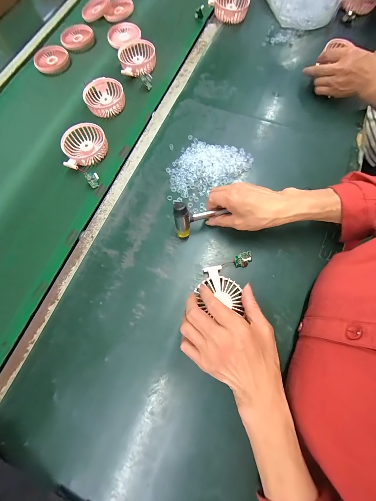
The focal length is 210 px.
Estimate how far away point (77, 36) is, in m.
0.56
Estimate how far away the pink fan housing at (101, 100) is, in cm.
48.5
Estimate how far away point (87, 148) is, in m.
0.42
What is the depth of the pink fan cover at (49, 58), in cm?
54.3
